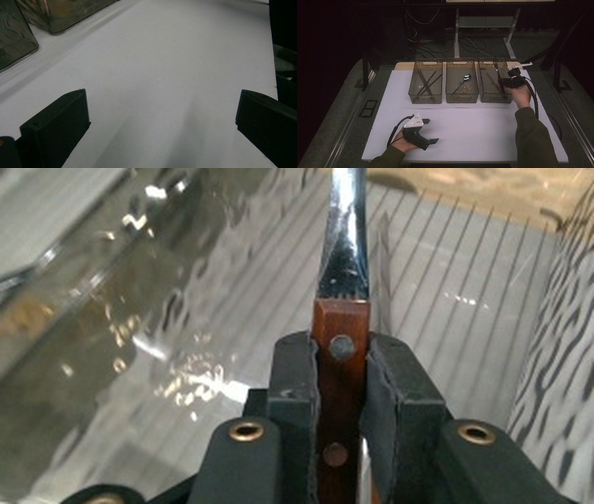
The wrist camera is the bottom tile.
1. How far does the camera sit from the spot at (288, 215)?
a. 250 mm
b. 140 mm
a.
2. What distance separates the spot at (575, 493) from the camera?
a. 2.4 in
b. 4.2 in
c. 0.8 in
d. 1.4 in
b.
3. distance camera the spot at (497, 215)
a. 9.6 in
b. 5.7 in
a.
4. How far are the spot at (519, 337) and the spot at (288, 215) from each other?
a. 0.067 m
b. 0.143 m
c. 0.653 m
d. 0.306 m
b.
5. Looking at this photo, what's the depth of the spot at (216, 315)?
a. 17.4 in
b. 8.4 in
b.
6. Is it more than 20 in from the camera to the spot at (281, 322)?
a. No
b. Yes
a.
